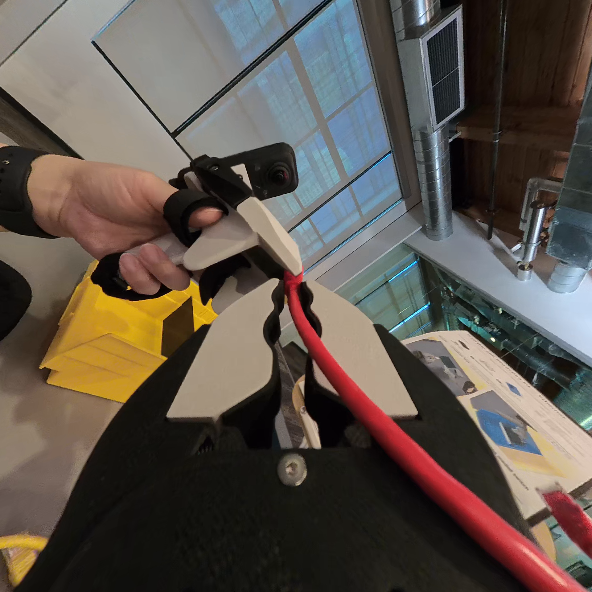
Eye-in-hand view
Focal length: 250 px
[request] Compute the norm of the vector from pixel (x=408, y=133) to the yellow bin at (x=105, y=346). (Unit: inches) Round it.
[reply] 148in
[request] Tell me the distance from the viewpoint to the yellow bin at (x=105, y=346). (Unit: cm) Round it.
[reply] 25cm
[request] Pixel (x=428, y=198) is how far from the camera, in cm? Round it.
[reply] 293cm
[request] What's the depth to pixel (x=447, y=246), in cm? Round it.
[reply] 320cm
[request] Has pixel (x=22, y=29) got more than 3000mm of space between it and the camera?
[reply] no
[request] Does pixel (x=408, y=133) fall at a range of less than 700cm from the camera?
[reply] yes
